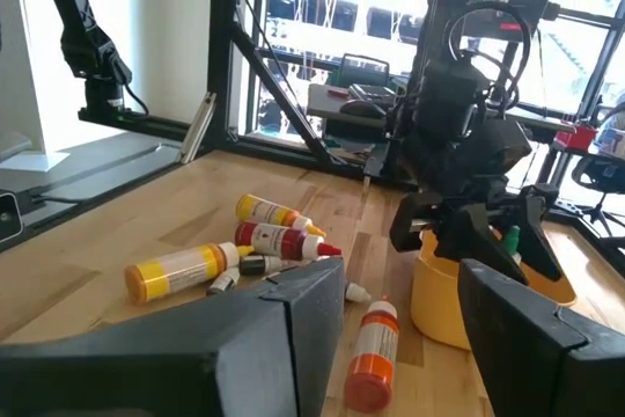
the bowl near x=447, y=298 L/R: right
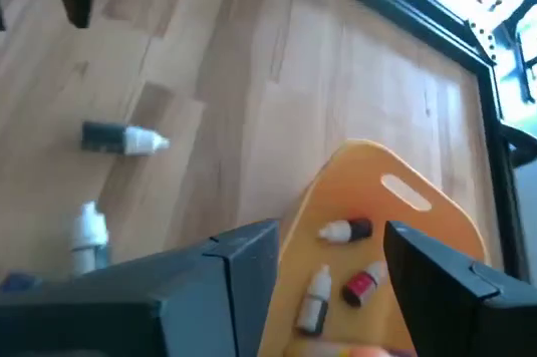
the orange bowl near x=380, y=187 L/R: right
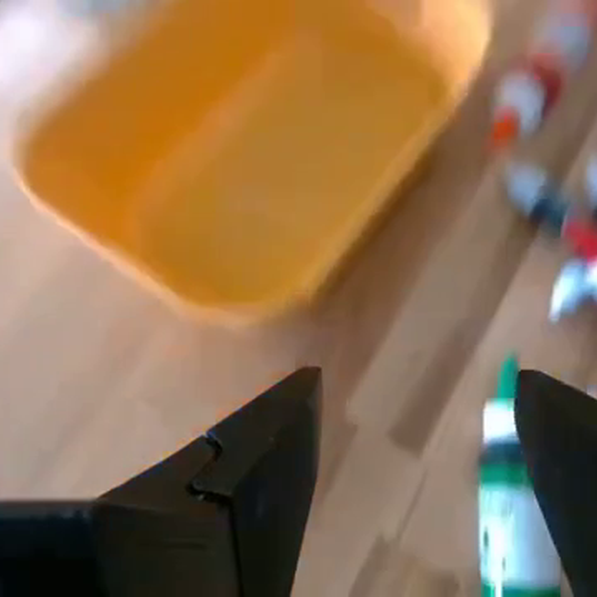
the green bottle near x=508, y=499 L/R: right
